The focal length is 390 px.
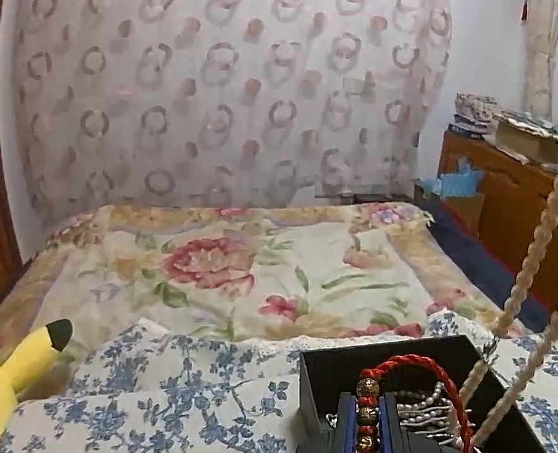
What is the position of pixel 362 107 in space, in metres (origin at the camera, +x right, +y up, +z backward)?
(0.416, 0.656, -1.999)

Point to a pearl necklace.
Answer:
(545, 232)

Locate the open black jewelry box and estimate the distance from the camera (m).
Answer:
(519,435), 0.178 m

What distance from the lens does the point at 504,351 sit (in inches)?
12.33

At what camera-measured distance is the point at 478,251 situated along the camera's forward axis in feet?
3.684

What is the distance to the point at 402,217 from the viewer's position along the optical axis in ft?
4.453

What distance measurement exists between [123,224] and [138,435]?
3.479 ft

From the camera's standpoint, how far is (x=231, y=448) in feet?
0.770

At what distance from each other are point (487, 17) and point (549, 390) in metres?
2.341

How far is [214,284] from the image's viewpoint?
953mm

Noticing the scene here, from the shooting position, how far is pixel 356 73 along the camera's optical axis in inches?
75.96

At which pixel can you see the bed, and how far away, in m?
(242, 271), 1.016 m

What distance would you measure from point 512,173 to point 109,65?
2.020 metres

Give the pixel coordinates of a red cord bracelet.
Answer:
(419,377)

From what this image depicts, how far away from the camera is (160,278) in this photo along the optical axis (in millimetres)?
976

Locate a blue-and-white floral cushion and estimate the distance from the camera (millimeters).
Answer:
(116,447), 232 millimeters

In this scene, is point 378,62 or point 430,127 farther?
point 430,127

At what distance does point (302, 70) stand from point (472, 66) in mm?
1008

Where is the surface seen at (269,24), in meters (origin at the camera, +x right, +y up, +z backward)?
(-0.102, 1.023, -1.778)

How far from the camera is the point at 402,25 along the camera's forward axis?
1.831 meters

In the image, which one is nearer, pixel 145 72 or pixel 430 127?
pixel 145 72
